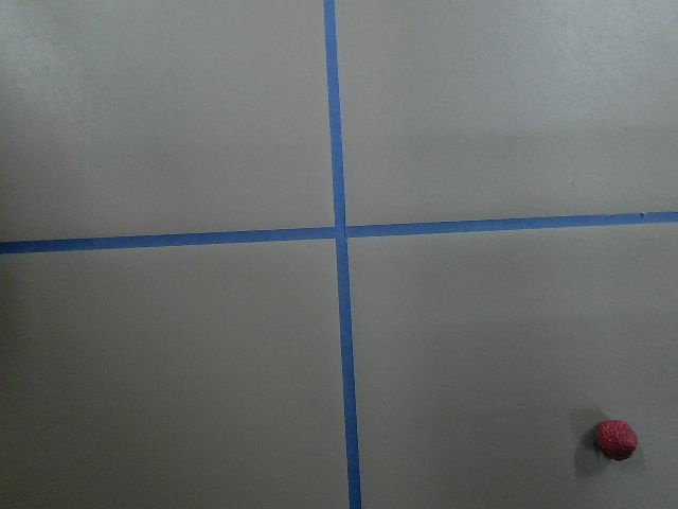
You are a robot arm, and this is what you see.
[request] How far apart are point column 435, row 486 and point column 66, row 361 in real space, point to point?
[reply] approx. 12.6 in
[request] what depth is point column 271, row 80 at
[reply] approx. 16.9 in
[request] Distance from camera to point column 434, row 138: does it exceed 40 in?
[reply] no
[request] What's the range from the camera to point column 435, row 486?
[reply] approx. 15.9 in
[request] How far is it from point column 271, row 80 over to point column 628, row 450?
[reply] approx. 16.5 in
[request] Let me know the depth of point column 628, row 450.
[reply] approx. 15.1 in
[request] How far is it from point column 616, row 379 over to point column 558, row 346?
[reply] approx. 2.2 in
[request] What's the range from the camera to point column 616, row 379?
[reply] approx. 16.5 in
